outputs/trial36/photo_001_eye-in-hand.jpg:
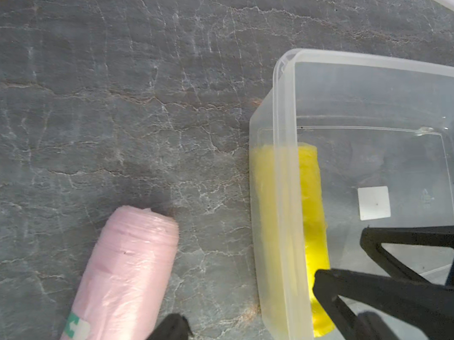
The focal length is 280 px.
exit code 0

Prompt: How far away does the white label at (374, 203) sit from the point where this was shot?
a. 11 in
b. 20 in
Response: a. 11 in

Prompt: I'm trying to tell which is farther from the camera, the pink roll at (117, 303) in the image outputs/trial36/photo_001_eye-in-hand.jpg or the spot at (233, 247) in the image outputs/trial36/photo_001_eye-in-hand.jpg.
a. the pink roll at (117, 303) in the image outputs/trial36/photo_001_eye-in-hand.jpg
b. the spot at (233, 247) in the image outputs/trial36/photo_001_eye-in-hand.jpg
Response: b. the spot at (233, 247) in the image outputs/trial36/photo_001_eye-in-hand.jpg

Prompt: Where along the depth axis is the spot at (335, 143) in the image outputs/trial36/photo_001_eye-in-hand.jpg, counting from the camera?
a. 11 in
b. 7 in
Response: a. 11 in

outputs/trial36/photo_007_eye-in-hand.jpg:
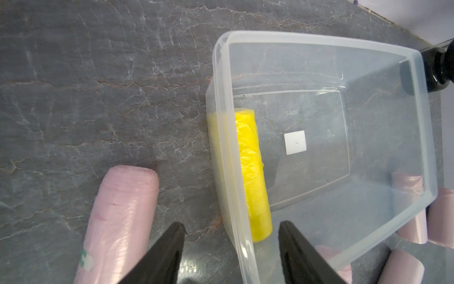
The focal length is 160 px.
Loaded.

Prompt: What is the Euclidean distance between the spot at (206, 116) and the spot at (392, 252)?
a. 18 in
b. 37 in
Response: a. 18 in

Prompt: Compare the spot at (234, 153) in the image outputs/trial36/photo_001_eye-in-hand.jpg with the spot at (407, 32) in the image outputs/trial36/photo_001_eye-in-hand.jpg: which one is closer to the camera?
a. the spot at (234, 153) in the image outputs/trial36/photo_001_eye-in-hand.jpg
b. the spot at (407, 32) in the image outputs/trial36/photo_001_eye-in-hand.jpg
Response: a. the spot at (234, 153) in the image outputs/trial36/photo_001_eye-in-hand.jpg

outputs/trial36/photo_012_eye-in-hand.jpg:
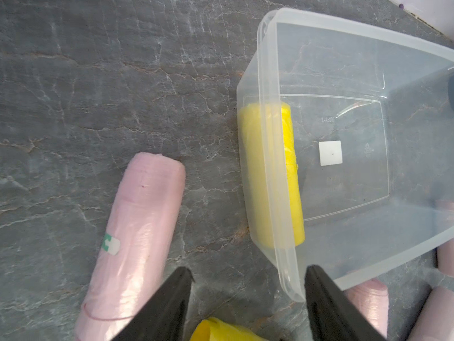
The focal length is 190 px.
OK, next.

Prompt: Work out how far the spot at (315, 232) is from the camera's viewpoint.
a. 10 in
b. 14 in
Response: a. 10 in

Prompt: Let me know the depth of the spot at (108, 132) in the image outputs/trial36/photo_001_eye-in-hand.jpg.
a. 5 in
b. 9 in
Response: b. 9 in

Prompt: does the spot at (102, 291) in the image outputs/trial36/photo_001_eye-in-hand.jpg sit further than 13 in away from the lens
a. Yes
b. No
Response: b. No

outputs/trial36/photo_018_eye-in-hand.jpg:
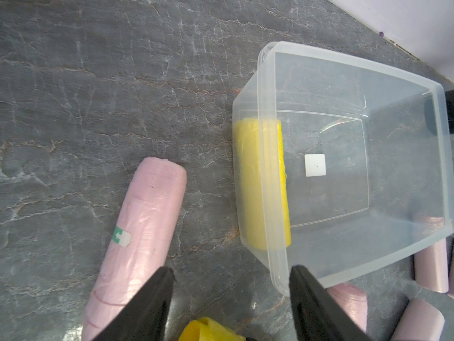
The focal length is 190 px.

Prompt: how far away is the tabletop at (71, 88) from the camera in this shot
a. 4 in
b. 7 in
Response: b. 7 in

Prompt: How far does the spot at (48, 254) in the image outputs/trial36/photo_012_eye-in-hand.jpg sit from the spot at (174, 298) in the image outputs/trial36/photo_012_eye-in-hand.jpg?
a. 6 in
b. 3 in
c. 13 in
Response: a. 6 in

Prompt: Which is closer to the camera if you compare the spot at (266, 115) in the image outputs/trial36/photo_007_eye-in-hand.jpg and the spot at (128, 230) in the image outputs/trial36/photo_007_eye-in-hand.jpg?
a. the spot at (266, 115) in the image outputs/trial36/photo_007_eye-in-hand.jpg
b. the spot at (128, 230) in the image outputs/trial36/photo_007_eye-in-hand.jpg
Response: b. the spot at (128, 230) in the image outputs/trial36/photo_007_eye-in-hand.jpg

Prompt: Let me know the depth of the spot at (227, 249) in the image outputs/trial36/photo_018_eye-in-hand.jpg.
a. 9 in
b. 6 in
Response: a. 9 in

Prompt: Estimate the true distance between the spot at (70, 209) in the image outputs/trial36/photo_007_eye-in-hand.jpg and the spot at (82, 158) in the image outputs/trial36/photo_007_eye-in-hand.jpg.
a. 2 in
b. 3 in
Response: a. 2 in

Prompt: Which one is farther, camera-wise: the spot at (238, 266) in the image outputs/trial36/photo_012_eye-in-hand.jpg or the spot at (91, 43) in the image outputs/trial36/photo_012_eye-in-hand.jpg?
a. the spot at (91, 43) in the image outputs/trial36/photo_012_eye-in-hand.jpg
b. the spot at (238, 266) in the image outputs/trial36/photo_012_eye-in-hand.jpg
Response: b. the spot at (238, 266) in the image outputs/trial36/photo_012_eye-in-hand.jpg

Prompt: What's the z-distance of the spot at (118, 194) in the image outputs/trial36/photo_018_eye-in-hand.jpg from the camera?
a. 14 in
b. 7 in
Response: b. 7 in

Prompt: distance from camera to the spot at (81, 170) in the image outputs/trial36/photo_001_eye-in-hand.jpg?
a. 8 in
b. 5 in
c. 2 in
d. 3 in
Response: a. 8 in

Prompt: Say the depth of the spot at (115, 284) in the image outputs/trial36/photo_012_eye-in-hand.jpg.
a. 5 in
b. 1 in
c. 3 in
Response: a. 5 in

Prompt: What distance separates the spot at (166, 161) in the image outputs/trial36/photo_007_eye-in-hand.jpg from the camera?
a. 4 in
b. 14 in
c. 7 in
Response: c. 7 in

